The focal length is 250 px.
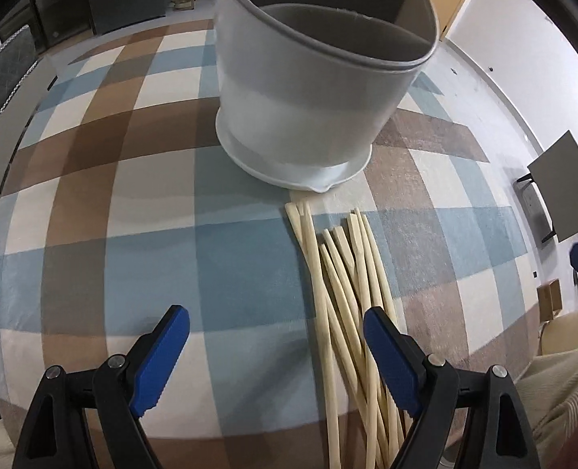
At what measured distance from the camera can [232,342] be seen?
4.88 inches

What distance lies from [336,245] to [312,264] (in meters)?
0.022

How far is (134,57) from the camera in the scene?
8.31 inches

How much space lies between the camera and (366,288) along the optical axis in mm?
144

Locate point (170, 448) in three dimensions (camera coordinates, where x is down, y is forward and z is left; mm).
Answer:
(123, 91, 66)

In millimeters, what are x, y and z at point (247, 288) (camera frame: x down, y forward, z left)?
(31, 137, 23)

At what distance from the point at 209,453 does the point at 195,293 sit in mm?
98

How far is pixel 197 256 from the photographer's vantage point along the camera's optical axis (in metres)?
0.139

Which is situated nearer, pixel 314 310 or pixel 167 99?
pixel 314 310

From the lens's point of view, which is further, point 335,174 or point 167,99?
point 167,99

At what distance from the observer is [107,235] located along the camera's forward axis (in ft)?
0.430

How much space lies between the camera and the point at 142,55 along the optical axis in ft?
0.701

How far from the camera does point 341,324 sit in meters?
0.139

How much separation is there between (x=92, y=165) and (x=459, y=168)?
35.3 centimetres

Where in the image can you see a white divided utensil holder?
(308, 92)

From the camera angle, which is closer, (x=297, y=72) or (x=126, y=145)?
(x=297, y=72)

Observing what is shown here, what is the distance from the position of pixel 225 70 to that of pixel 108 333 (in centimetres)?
15.7

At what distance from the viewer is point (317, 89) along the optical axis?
8.6 centimetres

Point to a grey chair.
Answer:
(559, 189)
